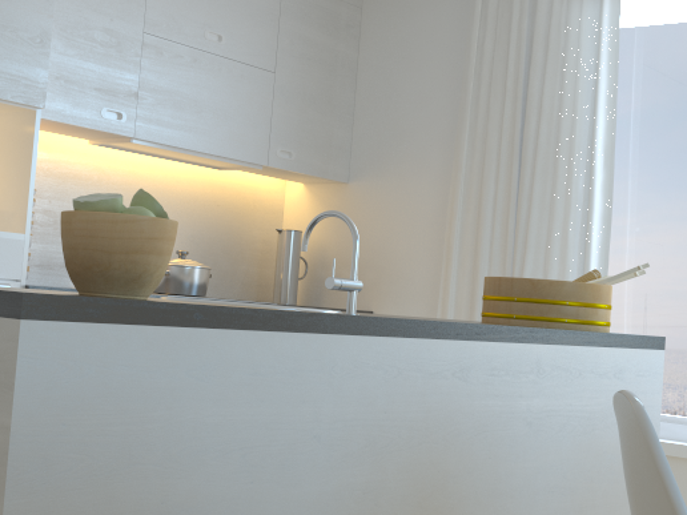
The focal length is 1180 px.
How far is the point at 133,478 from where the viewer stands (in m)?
1.88

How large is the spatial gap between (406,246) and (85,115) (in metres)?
1.73

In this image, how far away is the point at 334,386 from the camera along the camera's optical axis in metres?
2.30

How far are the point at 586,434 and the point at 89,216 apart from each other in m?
1.72

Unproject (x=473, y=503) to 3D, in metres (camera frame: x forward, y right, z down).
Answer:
(2.73, 0.30, 0.56)

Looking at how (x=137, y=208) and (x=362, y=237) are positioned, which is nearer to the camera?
(x=137, y=208)

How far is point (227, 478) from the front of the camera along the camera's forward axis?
2.05 meters

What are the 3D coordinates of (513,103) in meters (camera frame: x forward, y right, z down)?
(5.07, 0.72, -0.66)

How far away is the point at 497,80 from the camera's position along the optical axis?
513 centimetres

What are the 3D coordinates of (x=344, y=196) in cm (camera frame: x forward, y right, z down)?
(566, 0, -29)

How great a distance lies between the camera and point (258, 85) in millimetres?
5104

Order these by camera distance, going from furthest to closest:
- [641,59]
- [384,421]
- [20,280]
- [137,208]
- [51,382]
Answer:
1. [641,59]
2. [20,280]
3. [384,421]
4. [137,208]
5. [51,382]

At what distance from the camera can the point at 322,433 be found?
2.27m

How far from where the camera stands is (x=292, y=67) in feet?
17.3

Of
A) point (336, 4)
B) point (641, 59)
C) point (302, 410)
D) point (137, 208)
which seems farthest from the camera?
point (336, 4)

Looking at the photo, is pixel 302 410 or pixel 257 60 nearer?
pixel 302 410

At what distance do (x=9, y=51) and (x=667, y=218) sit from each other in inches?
104

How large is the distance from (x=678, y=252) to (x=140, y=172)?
2.26 meters

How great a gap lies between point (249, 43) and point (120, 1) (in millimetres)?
751

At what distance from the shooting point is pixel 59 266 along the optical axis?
4747 millimetres

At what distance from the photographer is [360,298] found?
556 cm

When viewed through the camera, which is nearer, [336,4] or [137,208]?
[137,208]

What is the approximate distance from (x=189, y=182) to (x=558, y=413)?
270 cm
